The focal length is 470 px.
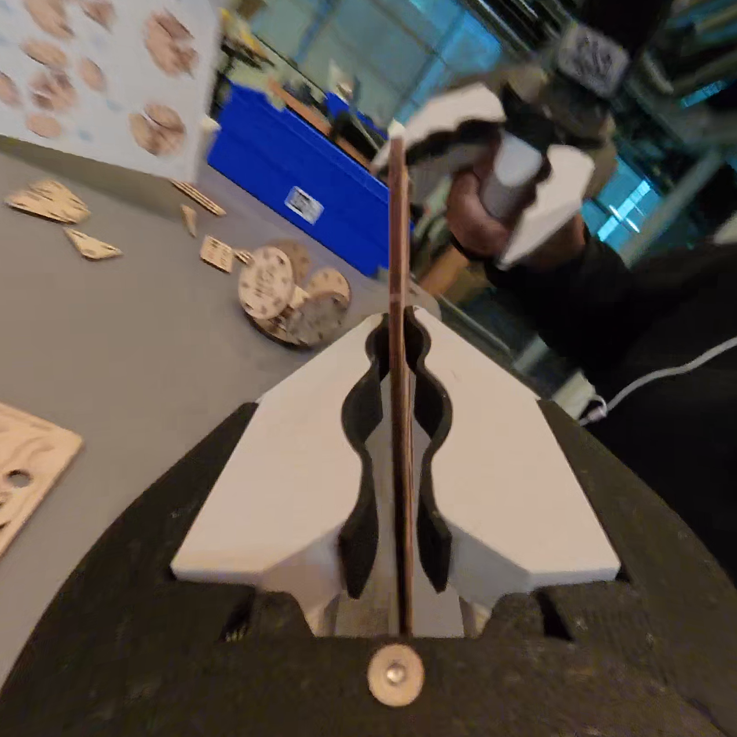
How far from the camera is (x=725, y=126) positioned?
11.022ft

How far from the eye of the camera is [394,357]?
12.2cm

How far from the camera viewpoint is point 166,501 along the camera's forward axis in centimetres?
7.7

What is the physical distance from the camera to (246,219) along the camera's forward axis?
54.9cm

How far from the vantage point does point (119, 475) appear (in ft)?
0.662

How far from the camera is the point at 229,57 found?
13.420 feet

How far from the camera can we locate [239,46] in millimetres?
3864

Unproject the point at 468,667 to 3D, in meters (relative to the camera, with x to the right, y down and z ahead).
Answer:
(0.011, 0.033, 0.051)

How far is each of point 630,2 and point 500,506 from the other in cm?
28.4

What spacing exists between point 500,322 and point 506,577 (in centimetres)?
462.3

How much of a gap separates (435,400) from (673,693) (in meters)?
0.062

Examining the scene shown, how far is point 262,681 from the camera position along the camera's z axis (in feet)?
0.169

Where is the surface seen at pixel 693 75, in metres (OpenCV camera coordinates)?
(2.407, -2.156, 3.187)

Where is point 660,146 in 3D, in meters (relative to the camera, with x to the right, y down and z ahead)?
(3.080, -2.328, 4.591)

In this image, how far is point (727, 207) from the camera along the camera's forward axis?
12.838 ft
